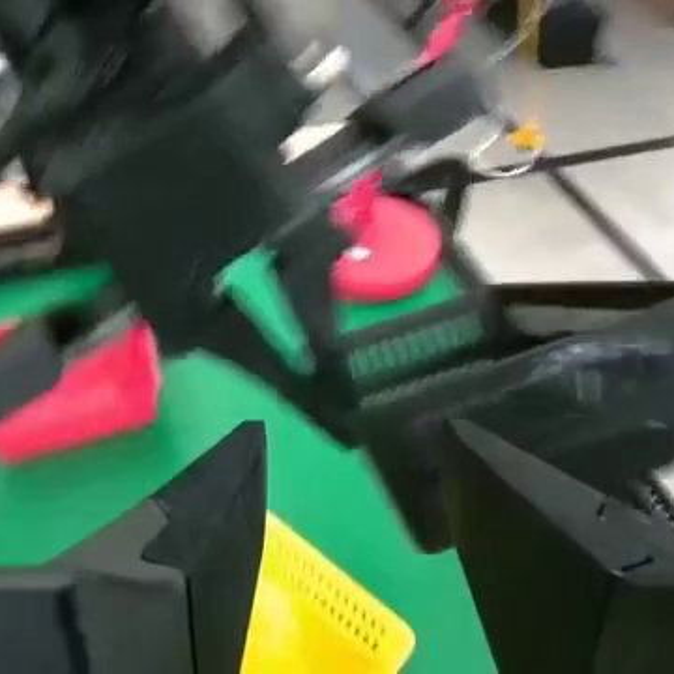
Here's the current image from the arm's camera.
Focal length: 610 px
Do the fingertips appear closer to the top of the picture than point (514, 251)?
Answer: no
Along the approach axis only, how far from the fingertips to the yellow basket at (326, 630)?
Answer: 0.199 m
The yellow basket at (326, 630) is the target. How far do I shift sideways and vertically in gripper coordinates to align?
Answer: right: 0.011 m; down: 0.252 m
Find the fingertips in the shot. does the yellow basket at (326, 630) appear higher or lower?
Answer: lower
